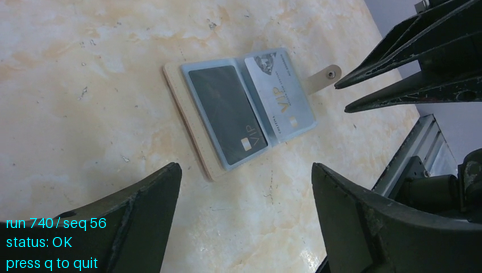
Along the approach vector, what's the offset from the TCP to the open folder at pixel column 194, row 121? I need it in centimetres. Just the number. 5.7
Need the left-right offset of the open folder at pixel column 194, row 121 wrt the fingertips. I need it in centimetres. left 4.1
